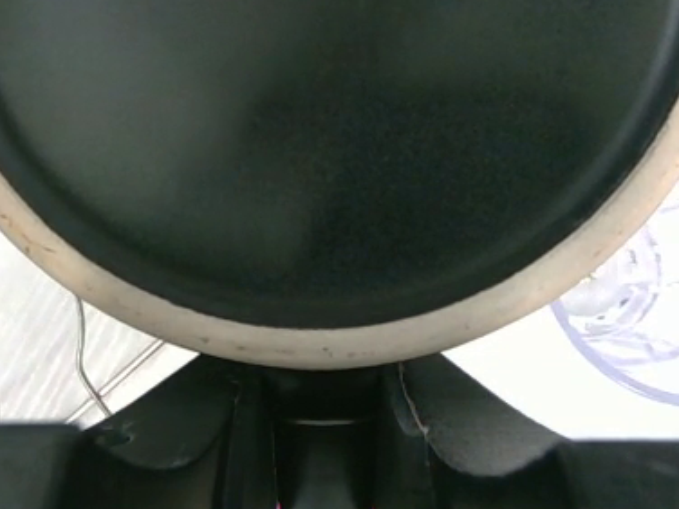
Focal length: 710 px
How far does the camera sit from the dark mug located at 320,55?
8.2 cm or so.

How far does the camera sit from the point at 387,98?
8.2 cm or so.

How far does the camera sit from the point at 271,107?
8.2 cm or so.

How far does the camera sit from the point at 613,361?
27.6 cm or so.

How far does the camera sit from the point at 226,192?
8.3 cm or so.

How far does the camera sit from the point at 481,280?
8.2 cm or so.

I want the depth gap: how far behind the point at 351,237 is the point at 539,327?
About 19.3 cm further away.

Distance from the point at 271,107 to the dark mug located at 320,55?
Close to 0.8 cm.

